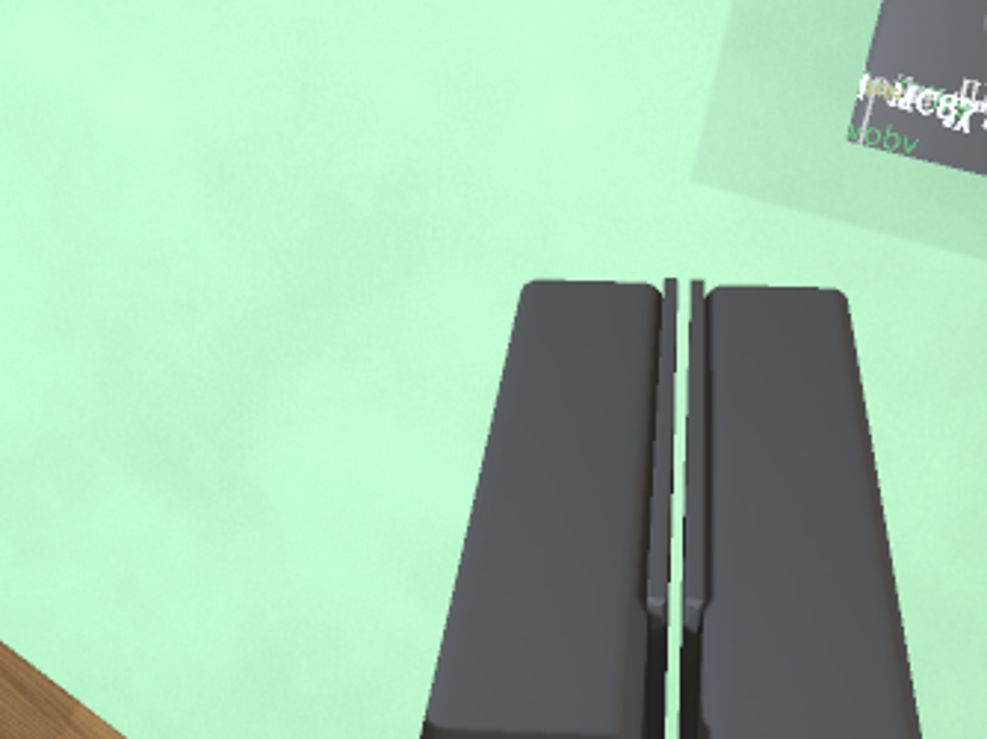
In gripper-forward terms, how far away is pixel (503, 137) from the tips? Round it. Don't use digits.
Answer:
Eleven centimetres.
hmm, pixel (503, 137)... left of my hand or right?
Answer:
Left.
